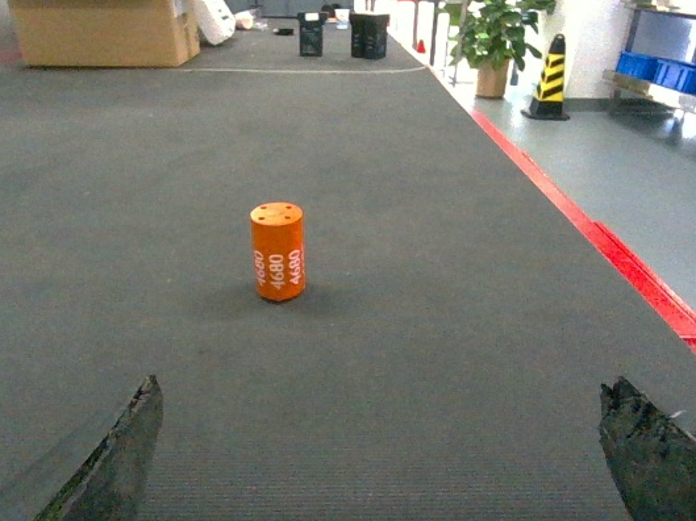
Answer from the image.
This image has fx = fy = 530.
**How far is the orange cap @ <279, 250> from me, looking through this camera?**
It's 43.9 cm away.

**Point <150, 157> nearer to the lens than point <442, 482>?**
no

**Depth to point <348, 394>, please.**
Roughly 37.3 cm from the viewpoint.

**depth from camera for point <123, 248>**
55.0 cm from the camera.

**Is point <365, 103> more remote from the camera than point <320, 497>?**
yes

**depth of point <483, 319>**
It's roughly 45.5 cm from the lens.

